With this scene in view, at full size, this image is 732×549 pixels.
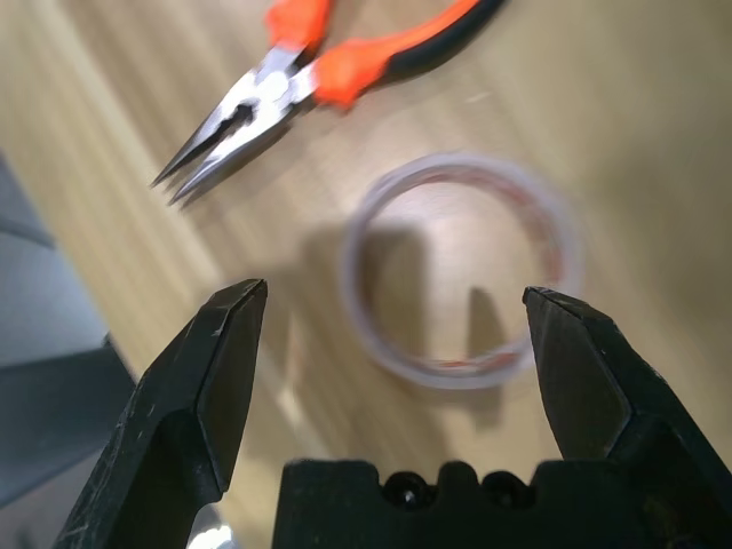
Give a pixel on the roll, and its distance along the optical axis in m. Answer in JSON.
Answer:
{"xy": [456, 269], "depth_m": 0.185}

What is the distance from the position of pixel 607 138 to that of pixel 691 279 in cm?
6.6

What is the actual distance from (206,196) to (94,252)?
5.2 cm

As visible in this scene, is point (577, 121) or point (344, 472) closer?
point (344, 472)

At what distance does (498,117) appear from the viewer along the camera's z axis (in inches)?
7.19

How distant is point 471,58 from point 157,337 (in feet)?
0.563

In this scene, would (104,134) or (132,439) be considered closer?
(132,439)

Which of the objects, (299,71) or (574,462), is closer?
(574,462)

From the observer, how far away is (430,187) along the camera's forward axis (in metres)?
0.183

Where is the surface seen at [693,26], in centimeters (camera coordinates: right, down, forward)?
(13.2, -9.7, 17.9)

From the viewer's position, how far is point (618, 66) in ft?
0.593

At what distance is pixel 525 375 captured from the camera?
0.609 ft

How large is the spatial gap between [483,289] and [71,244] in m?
0.170

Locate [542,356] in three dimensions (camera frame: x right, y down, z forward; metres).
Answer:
(0.047, 0.022, 0.116)

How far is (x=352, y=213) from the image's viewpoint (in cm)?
18.5

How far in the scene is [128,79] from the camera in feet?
0.601

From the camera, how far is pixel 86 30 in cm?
18.3

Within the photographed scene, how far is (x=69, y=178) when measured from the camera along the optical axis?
185 millimetres
